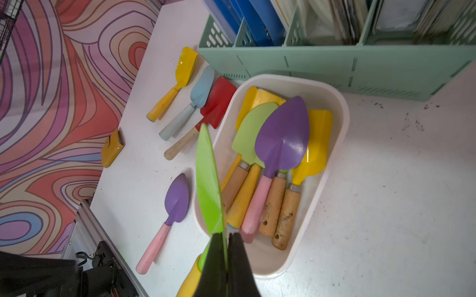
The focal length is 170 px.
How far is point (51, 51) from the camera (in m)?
0.453
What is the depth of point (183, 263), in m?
0.341
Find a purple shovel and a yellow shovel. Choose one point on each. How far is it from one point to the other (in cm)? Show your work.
Purple shovel: at (283, 135), depth ≈ 23.6 cm
Yellow shovel: at (187, 58), depth ≈ 41.9 cm
Gap across the image ≈ 26.6 cm
Depth gap = 41.9 - 23.6 = 18.3 cm
Total distance = sqrt(gap across the image^2 + depth gap^2) = sqrt(26.6^2 + 18.3^2) = 32.3 cm
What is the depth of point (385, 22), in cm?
22.4
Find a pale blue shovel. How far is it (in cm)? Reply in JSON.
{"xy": [200, 91], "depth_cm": 39.2}
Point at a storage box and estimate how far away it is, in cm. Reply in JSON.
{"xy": [260, 253], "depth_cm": 24.5}
